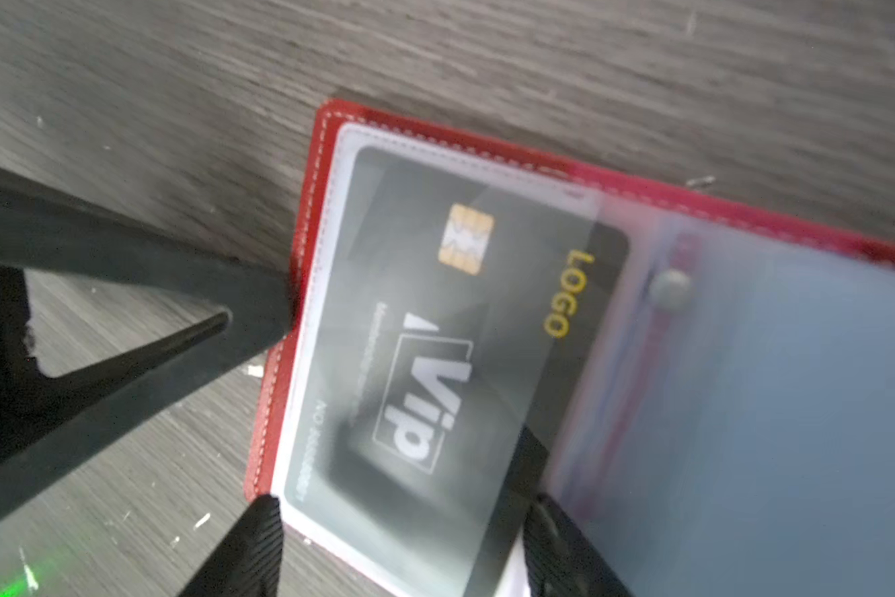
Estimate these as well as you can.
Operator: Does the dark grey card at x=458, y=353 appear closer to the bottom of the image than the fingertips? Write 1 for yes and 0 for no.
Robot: 0
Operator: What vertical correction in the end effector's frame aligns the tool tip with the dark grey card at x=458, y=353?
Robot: up by 1.3 inches
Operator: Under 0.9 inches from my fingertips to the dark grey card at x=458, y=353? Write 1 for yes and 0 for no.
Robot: 0
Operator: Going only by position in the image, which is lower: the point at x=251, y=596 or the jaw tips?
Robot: the point at x=251, y=596
